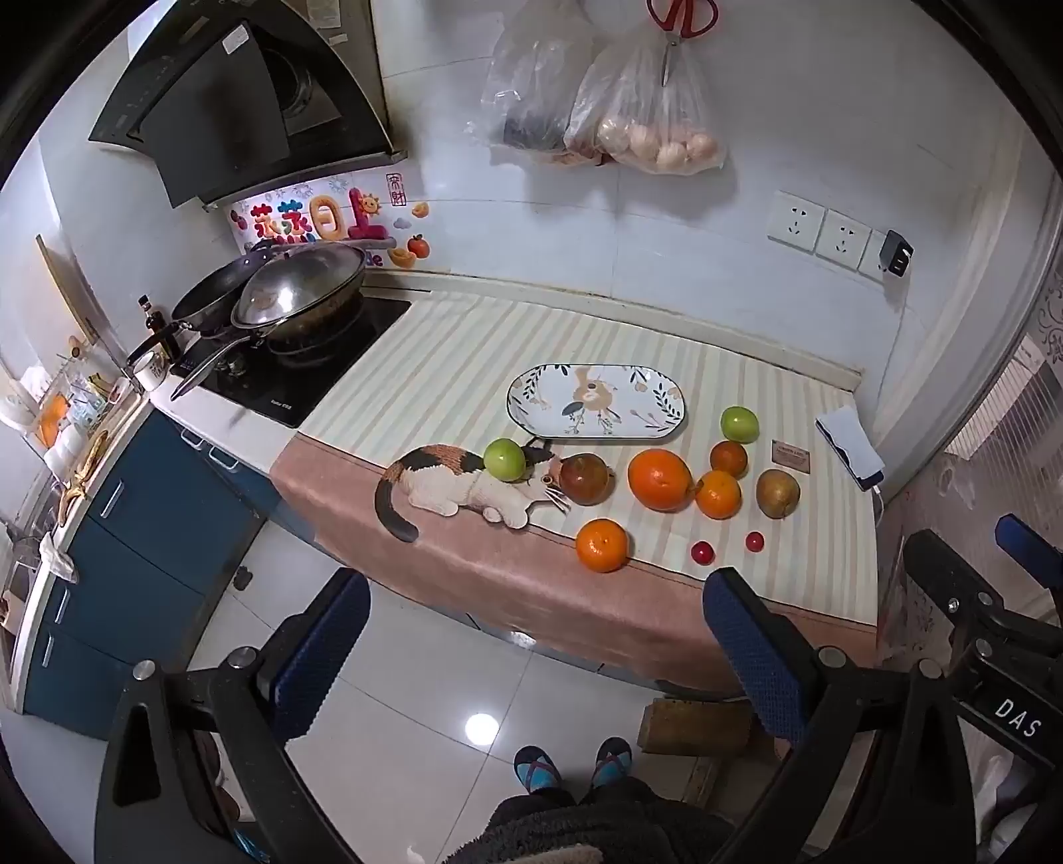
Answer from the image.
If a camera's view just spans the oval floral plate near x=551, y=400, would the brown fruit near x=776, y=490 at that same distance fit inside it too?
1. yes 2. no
1
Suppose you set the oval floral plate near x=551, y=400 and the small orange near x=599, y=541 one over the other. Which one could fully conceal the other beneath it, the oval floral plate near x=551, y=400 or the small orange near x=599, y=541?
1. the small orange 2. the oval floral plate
2
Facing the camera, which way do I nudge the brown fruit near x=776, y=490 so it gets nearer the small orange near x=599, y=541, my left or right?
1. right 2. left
1
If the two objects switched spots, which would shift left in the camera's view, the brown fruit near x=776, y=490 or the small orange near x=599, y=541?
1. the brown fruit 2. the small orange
1
